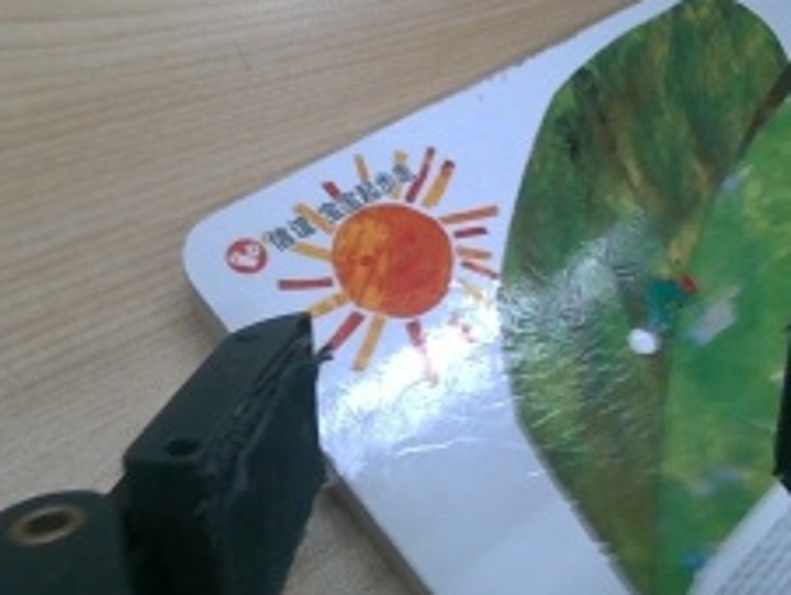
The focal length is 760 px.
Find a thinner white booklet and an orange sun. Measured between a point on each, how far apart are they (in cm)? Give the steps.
Thinner white booklet: at (554, 253), depth ≈ 15.0 cm
Orange sun: at (393, 257), depth ≈ 14.0 cm
Difference across the image ≈ 3.1 cm
Depth difference = 15.0 − 14.0 = 1.0 cm
Straight-line distance = √(difference across the image² + depth difference²) = √(3.1² + 1.0²) = 3.3 cm
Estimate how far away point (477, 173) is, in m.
0.154
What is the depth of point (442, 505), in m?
0.121
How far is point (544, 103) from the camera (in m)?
0.167
